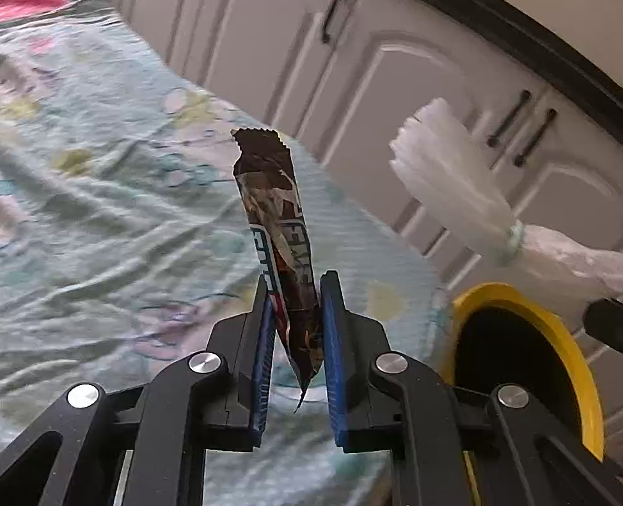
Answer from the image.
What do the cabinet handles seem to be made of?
They seem to be made of dark metal.

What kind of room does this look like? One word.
Kitchen

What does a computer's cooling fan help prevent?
Overheating

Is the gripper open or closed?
The gripper is mostly closed, with its jaws pinching an item.

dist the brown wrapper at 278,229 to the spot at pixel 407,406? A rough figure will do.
6 centimetres

